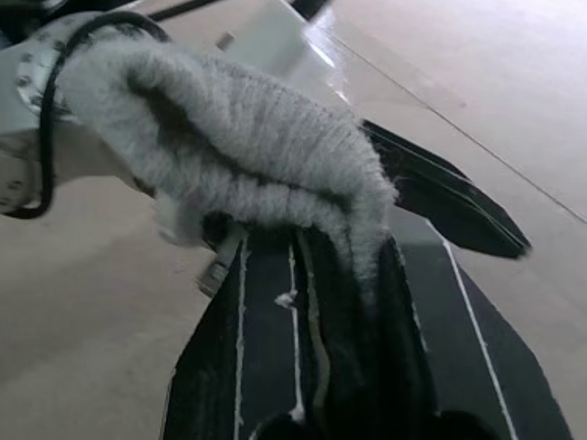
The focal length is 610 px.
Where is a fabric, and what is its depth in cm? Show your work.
Location: (208, 131)
Edges: (74, 114), (391, 200)
Span in pixels = sqrt((391 - 74)^2 + (200 - 114)^2) = 328 px
Physical span ≈ 4.5 cm
Distance = focal length * physical span / span in pixels = 610 * 4.5 / 328 = 8.4 cm
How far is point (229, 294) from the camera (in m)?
0.068
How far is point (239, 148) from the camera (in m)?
0.080
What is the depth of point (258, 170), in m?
0.079
